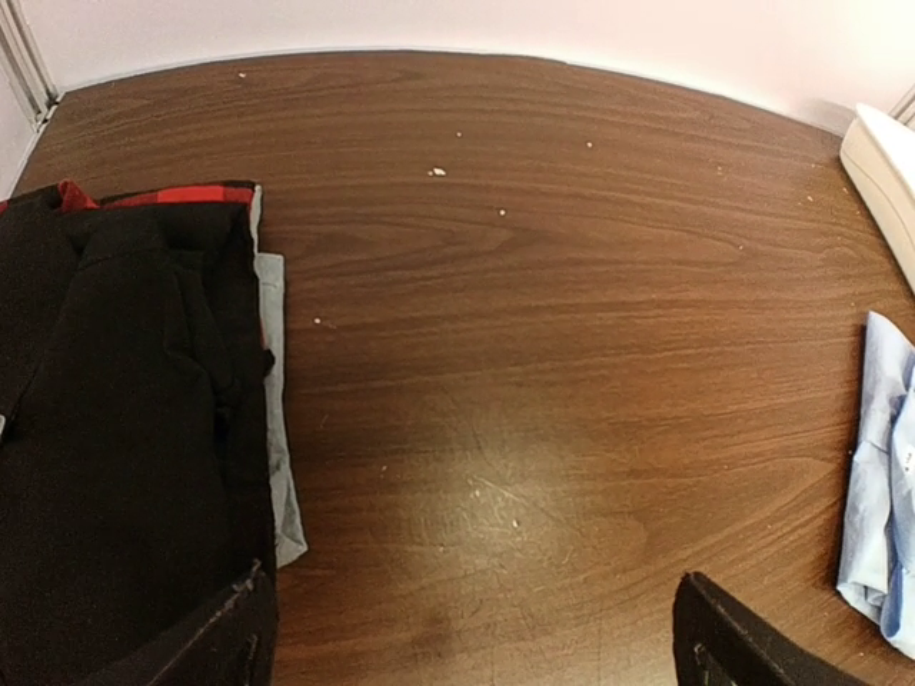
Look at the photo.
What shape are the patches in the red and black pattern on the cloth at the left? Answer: They are roughly square or rectangular, like a checked pattern.
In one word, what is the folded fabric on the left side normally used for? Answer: Clothing
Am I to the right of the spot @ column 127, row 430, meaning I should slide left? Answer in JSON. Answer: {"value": true}
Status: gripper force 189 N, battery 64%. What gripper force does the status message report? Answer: The reported gripper force is 189 N.
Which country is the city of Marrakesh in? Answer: Marrakesh is in Morocco.
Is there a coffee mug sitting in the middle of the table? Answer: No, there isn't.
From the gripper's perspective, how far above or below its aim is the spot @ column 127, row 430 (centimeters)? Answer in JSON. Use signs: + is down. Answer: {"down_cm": -0.3}
